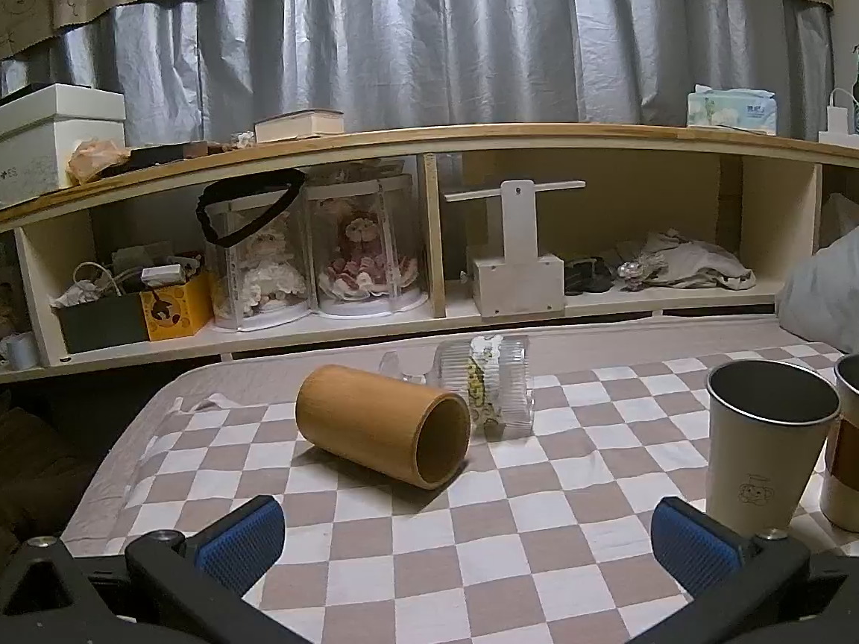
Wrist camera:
- how long is the tan bamboo cup at (404, 431) actually, not in the image
A. 216 mm B. 135 mm
- B. 135 mm
- I need the width of the tan bamboo cup at (404, 431).
A. 112 mm B. 65 mm
- B. 65 mm
- Along the viewing direction, how far away is the checkered cloth?
A. 802 mm B. 326 mm C. 511 mm
- B. 326 mm
